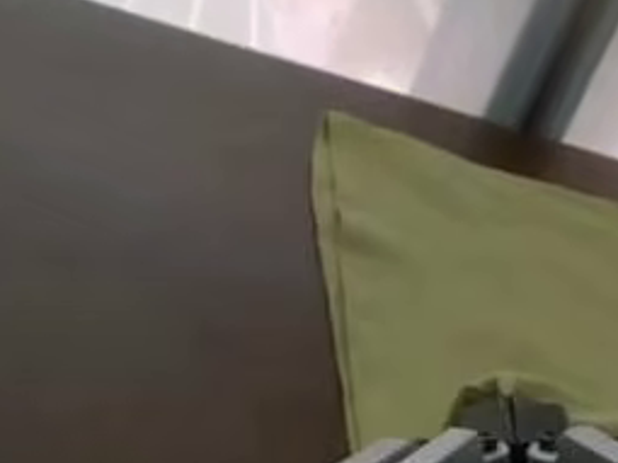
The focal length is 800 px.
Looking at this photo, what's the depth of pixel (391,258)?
about 16.8 in
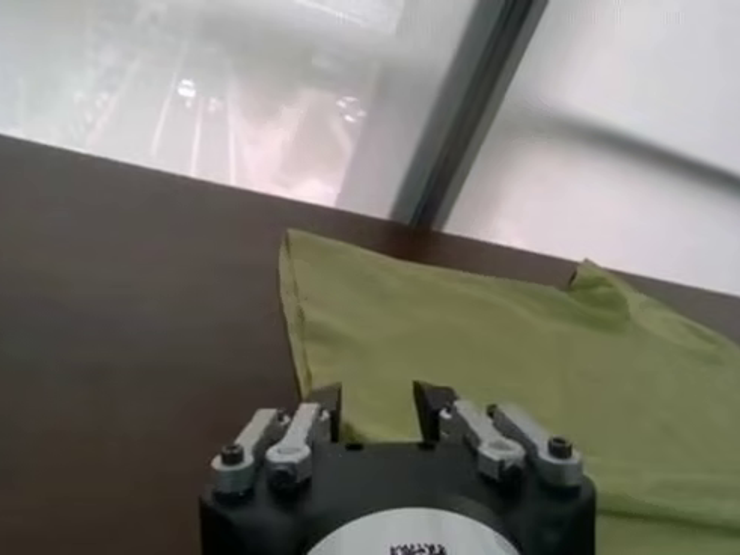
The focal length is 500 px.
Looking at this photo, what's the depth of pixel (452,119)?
about 27.3 in
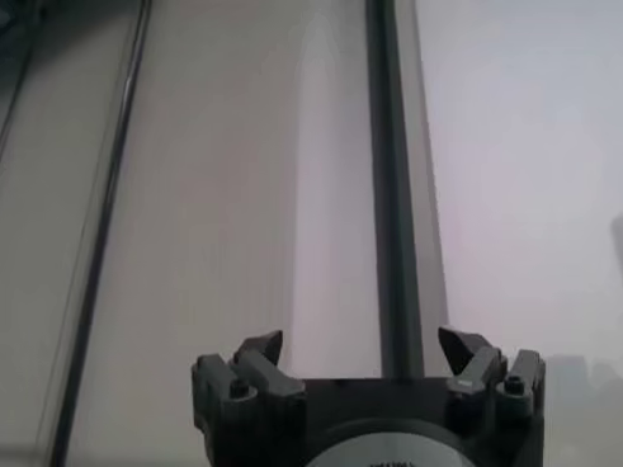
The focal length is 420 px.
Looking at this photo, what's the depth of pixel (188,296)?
about 49.5 in
